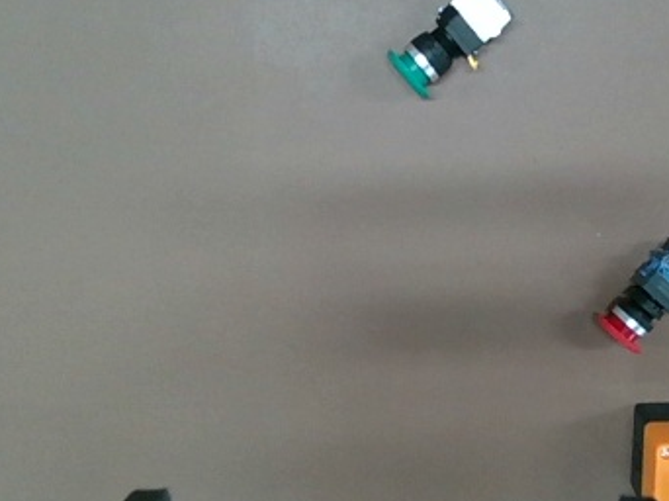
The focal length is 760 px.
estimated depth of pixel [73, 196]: 56cm
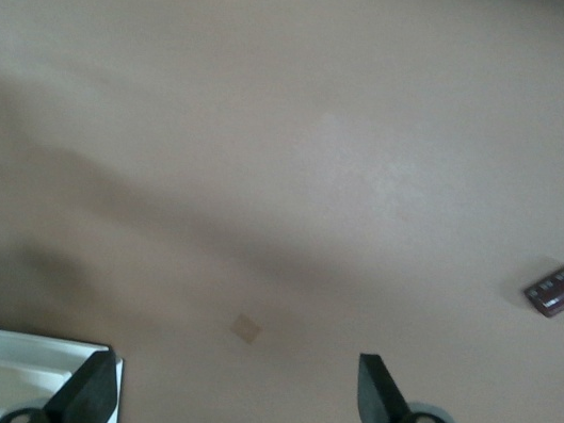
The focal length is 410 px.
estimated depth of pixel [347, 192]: 44cm
